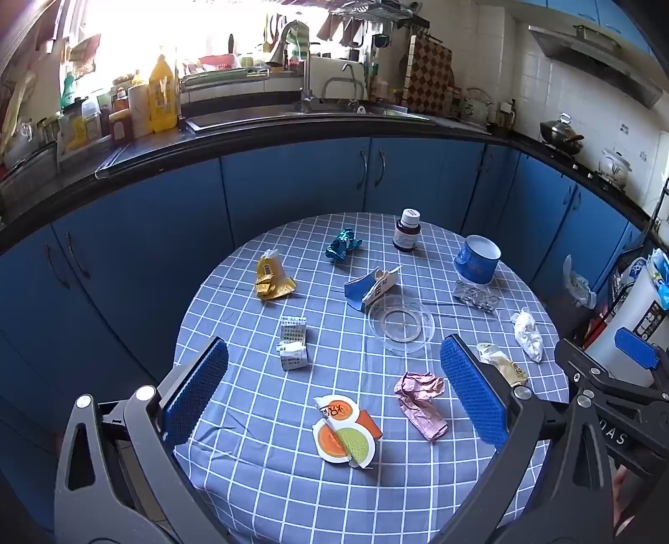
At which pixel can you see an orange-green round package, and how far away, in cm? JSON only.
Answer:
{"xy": [345, 431], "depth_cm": 19.1}

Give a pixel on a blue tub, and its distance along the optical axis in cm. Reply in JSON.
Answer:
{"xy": [477, 259], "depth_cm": 38.0}

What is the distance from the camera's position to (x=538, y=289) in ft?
3.996

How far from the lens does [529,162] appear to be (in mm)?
1031

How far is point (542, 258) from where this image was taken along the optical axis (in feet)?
3.769

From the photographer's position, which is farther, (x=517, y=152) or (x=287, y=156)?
(x=517, y=152)

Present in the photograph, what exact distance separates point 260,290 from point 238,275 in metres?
0.067

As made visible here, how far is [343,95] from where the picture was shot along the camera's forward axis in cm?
91.7

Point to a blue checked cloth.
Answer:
(259,493)

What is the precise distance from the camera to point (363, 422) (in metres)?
0.197

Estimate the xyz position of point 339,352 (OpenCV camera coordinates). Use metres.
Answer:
(0.007, 0.097, 0.294)

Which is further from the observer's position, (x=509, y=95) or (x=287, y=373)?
(x=509, y=95)

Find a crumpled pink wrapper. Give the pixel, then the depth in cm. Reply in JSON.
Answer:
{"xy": [420, 401], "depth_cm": 23.9}

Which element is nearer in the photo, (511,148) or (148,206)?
(148,206)

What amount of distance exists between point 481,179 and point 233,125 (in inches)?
44.52

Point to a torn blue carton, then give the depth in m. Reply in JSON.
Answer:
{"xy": [372, 286], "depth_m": 0.356}

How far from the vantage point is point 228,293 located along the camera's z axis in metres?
0.353

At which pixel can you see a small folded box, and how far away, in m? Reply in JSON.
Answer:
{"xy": [292, 343], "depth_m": 0.285}

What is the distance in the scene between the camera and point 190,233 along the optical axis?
1.517 ft

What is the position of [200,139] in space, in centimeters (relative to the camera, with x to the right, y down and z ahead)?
(-24.4, -23.9, 38.5)

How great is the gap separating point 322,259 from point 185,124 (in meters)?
0.520

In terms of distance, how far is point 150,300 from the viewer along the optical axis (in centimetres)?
47.5

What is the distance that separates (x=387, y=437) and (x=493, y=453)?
0.129 meters
